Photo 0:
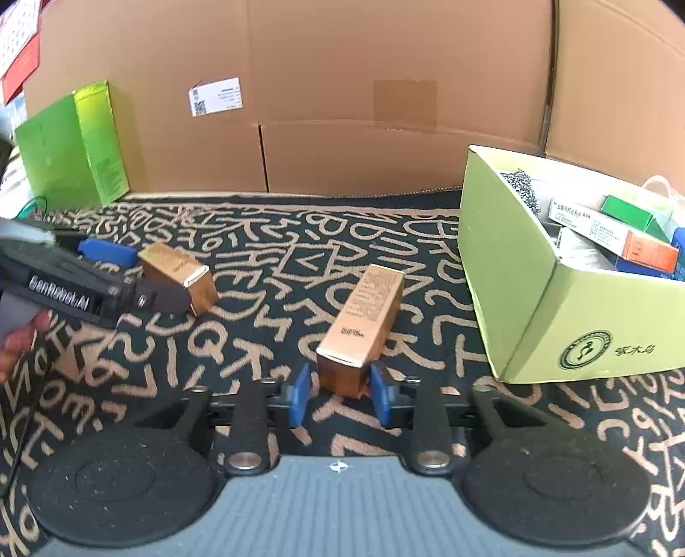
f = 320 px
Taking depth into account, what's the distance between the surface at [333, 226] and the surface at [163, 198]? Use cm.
28.7
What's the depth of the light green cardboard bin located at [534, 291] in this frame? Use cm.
12.4
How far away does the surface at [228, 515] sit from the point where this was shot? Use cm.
4.0
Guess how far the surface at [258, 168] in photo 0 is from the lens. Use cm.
38.3
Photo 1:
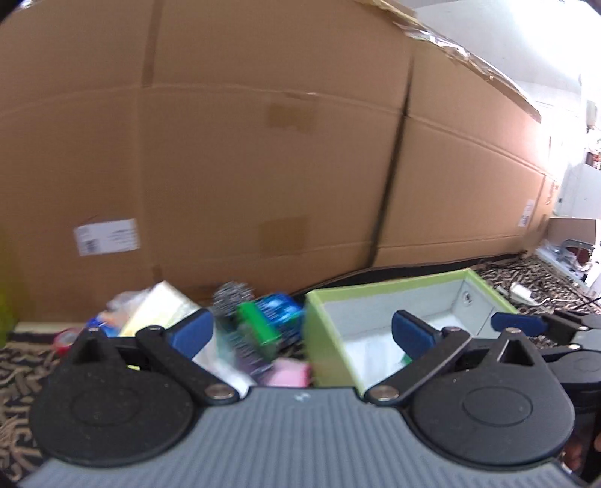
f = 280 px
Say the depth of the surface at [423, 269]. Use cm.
53.5
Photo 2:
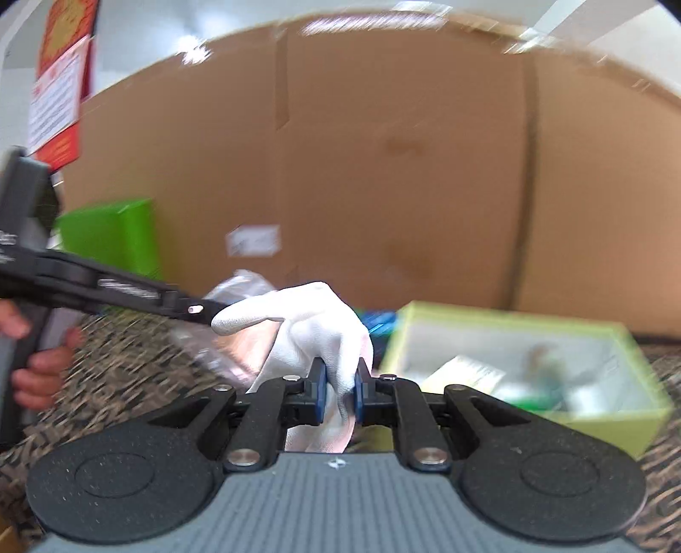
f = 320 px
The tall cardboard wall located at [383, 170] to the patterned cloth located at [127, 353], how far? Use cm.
47.3
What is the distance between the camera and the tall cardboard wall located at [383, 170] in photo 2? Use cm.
40.0
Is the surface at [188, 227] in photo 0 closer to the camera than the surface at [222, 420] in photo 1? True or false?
False
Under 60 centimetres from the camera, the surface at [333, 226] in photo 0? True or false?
True
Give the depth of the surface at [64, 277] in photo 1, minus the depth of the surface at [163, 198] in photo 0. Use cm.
-12.8
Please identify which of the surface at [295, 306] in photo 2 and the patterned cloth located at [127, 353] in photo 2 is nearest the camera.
surface at [295, 306] in photo 2
